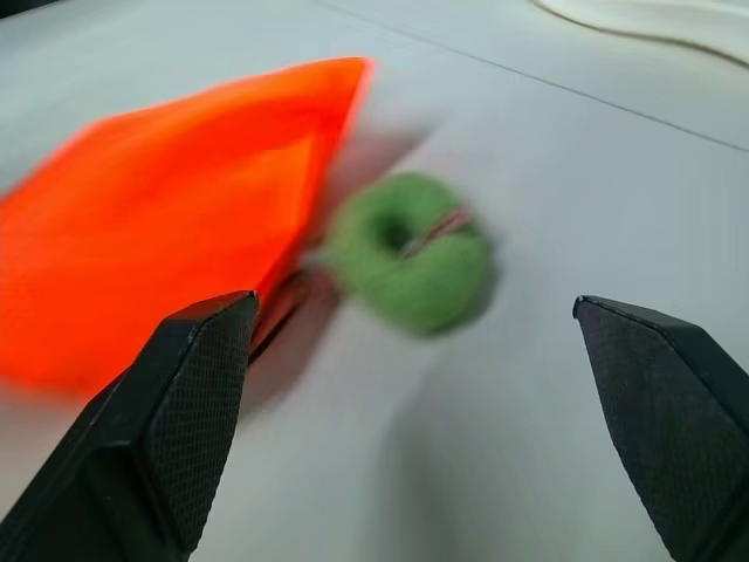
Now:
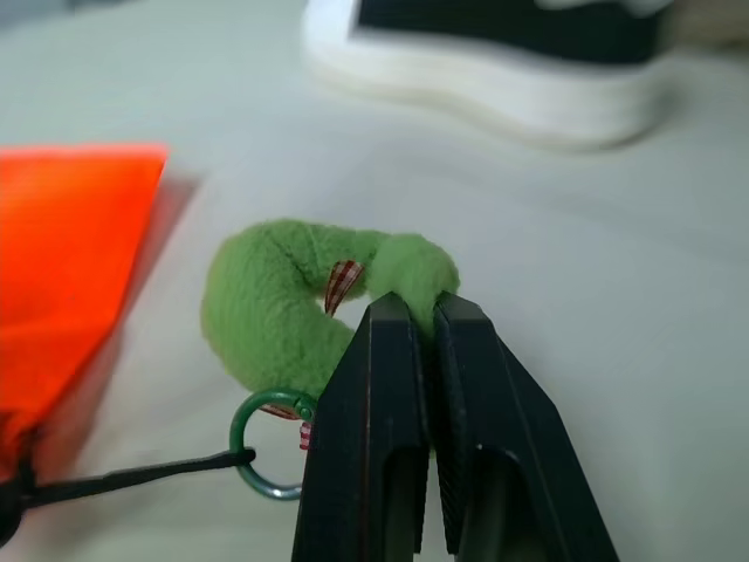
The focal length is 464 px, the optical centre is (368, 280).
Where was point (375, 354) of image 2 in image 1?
on the gripper
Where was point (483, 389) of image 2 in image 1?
on the gripper
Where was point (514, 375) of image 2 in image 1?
on the gripper
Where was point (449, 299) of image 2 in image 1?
on the gripper
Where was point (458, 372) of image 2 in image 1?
on the gripper
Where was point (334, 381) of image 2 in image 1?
on the gripper
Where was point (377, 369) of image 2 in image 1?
on the gripper
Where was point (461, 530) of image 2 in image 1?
on the gripper
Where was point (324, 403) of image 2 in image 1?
on the gripper
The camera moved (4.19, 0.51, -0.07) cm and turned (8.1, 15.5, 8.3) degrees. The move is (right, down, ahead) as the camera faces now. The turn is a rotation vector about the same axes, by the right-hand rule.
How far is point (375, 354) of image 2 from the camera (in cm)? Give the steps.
Same point in image 1: it moves with the camera, so can't triangulate
Depth by eye: about 7.1 cm
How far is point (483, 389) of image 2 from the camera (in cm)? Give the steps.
Same point in image 1: it moves with the camera, so can't triangulate
Depth by eye: about 6.5 cm
